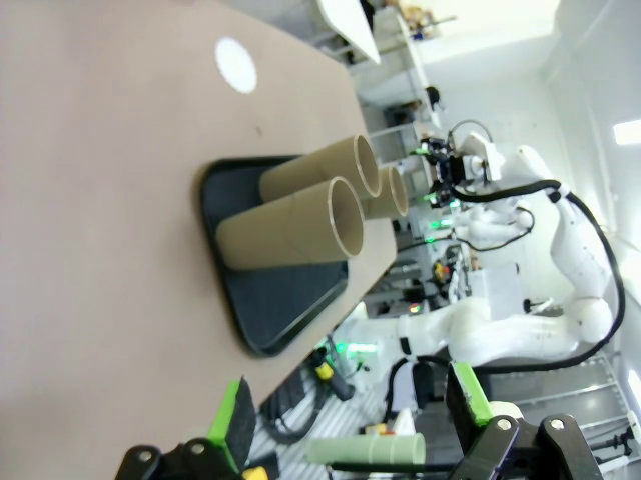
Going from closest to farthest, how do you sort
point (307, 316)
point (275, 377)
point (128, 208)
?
point (128, 208)
point (275, 377)
point (307, 316)

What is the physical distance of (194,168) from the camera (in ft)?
1.342

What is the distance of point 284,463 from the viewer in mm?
668

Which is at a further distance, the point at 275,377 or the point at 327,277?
the point at 327,277

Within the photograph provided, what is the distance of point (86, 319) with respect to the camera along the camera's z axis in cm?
26.1

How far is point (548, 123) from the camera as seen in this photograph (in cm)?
424.8

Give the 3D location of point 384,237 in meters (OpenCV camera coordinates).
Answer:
(0.171, -0.020, 0.983)

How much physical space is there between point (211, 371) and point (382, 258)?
0.636m

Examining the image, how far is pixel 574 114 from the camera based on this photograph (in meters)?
3.694

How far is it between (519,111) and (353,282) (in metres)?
4.907

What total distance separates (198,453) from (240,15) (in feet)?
2.145

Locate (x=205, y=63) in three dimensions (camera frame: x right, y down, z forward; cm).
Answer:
(-16.1, -25.3, 44.7)

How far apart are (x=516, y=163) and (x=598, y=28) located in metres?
3.571

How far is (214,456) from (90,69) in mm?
370

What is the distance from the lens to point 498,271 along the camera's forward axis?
238.8 cm

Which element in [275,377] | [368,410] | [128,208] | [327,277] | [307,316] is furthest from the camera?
[368,410]

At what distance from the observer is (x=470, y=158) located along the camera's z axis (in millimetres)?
715

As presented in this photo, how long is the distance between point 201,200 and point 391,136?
4099 millimetres

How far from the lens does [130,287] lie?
30.8cm

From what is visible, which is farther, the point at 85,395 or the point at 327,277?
the point at 327,277

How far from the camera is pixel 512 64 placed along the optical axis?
3.828 meters

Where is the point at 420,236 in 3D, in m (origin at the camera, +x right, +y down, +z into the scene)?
(0.635, -0.054, 2.283)

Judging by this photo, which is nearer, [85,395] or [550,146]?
[85,395]
